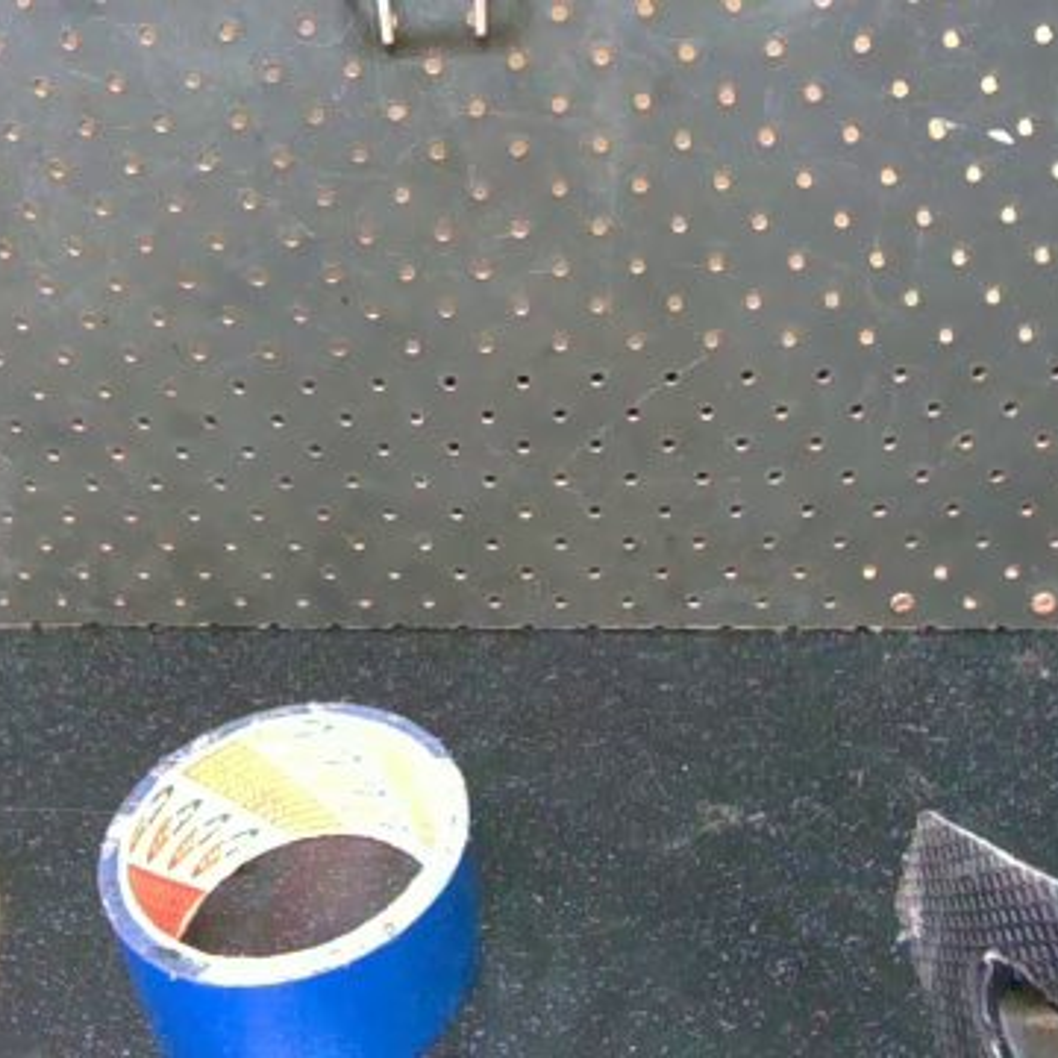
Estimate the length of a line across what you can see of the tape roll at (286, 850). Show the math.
Physical span ≈ 9.1 cm
Opposite edges: (101, 881), (474, 881)
Apparent span = 474 - 101 = 373 px
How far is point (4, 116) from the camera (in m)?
0.312
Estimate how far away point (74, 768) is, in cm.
33.2
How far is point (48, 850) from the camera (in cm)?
30.2
